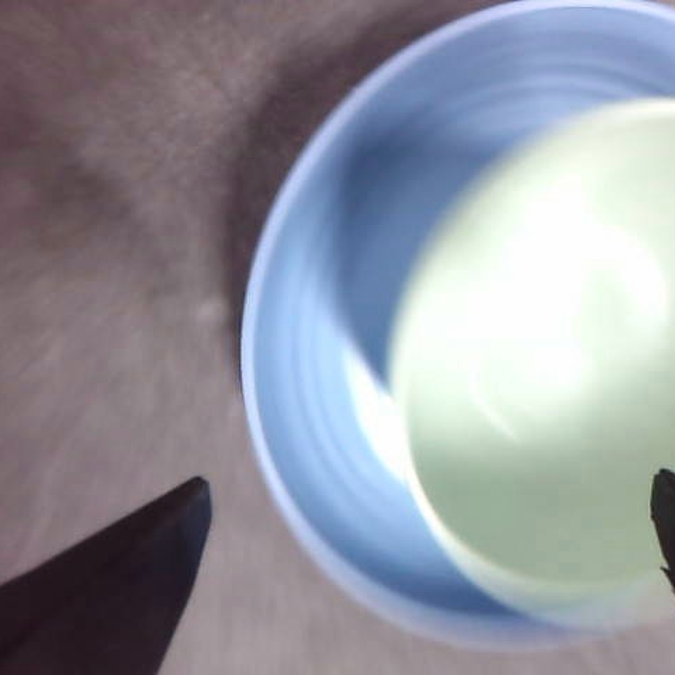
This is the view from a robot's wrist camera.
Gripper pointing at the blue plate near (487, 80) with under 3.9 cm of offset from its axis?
no
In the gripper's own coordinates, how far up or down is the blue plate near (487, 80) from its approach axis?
7.6 cm up
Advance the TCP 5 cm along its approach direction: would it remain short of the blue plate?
yes
